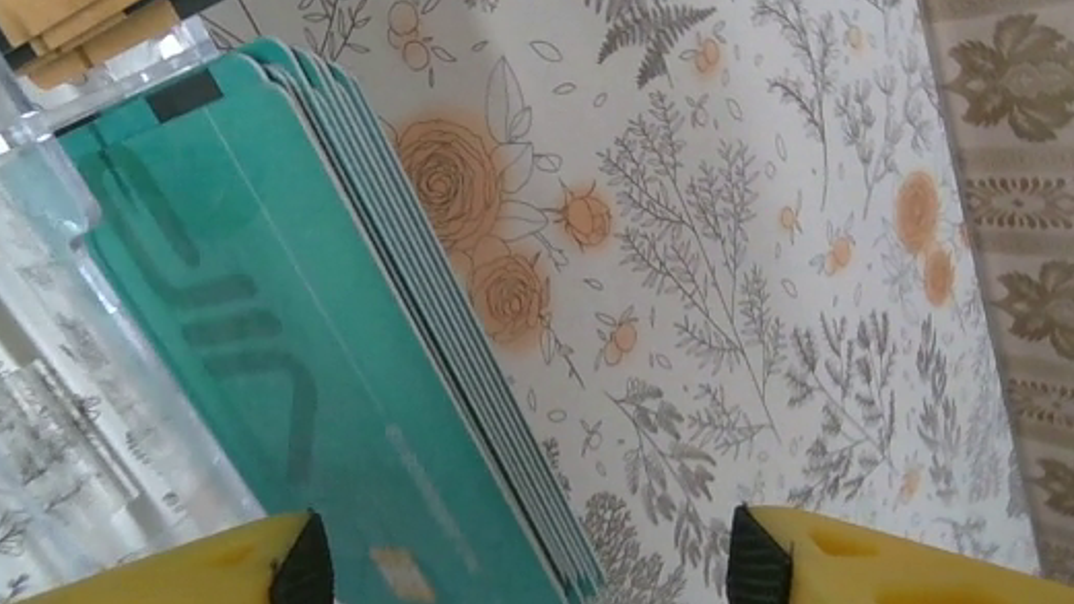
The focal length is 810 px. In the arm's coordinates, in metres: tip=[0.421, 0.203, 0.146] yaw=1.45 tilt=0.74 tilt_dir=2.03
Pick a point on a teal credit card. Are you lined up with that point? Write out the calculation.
Teal credit card: at (345, 396)
Spot straight below the gripper: (450, 501)
Error right in the picture ≈ -0.011 m
Error up in the picture ≈ 0.014 m
Picture right, in the arm's axes = (cos(yaw), sin(yaw)) = (cos(1.45), sin(1.45)) = (0.121, 0.993)
Picture up, in the arm's axes = (-sin(yaw), cos(yaw)) = (-0.993, 0.121)
Move = error right × picture right + error up × picture up = -0.011 × (0.121, 0.993) + 0.014 × (-0.993, 0.121) = (-0.015, -0.009) m
Goal = tip + move = (0.421, 0.203) + (-0.015, -0.009) = (0.406, 0.194) m
Length of the move = √((-0.015)² + (-0.009)²) = 0.017 m
Lined up (within 0.02 m)? 0.017 < 0.02, so yes
